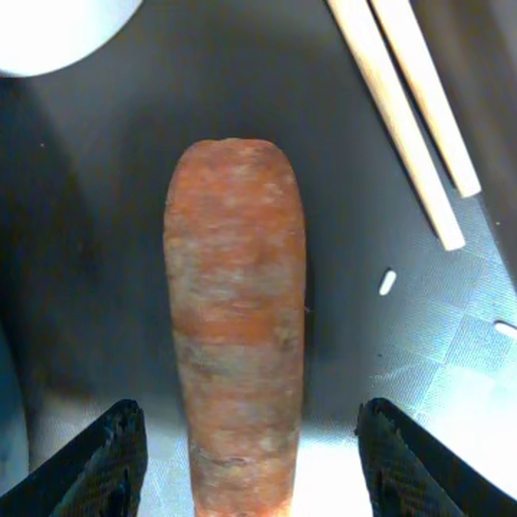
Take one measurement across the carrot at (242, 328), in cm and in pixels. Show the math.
Real size ≈ 2.7 cm
Edges: (174, 328), (303, 328)
Size in the image = 303 - 174 = 129 px
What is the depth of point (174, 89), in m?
0.102
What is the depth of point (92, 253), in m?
0.110
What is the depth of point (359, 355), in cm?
10.6
